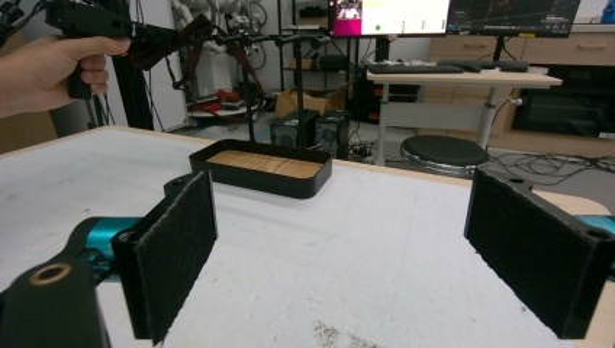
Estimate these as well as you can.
Q: what is distance of the spot at pixel (599, 92) to the camera
Report lengths in cm. No need to be exact. Say it as you would aloud.
A: Two hundred one centimetres
Q: Tell me how far it is between the spot at pixel (282, 16) and the spot at pixel (290, 96). Report lengths in cm. No need to be exact. Say it as you would aloud.
A: One hundred four centimetres
Q: depth of the spot at pixel (302, 199)
Report lengths in cm. No need to be exact. Say it as you would aloud.
A: Forty centimetres
Q: camera to the spot at pixel (290, 96) distance pls
Report lengths in cm. No need to be exact. Say it as you would aloud.
A: Two hundred sixty-eight centimetres
Q: From this vantage point, how far off is the spot at pixel (575, 167)? Report lengths in cm. No need to be exact. Say it as you would aloud.
A: Two hundred four centimetres
Q: Who's farther from the camera here, the spot at pixel (282, 16) or the spot at pixel (405, 151)?
A: The spot at pixel (282, 16)
Q: What depth does the camera see the spot at pixel (530, 83) at? Report lengths in cm. No need to be exact. Say it as you would aloud.
A: One hundred twenty-nine centimetres
